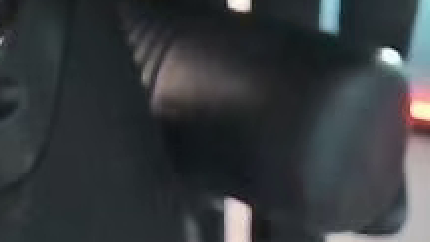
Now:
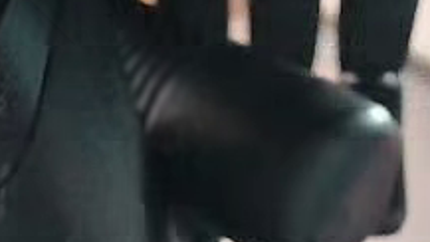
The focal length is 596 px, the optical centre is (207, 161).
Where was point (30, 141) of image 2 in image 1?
on the gripper
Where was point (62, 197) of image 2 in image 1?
on the gripper
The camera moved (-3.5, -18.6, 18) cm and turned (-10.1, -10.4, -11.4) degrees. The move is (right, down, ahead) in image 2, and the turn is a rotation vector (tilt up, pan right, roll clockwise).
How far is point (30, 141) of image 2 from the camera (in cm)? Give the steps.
Same point in image 1: it moves with the camera, so can't triangulate
Depth by eye ≈ 6.2 cm
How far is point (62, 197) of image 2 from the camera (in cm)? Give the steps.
Same point in image 1: it moves with the camera, so can't triangulate
Depth by eye ≈ 6.6 cm
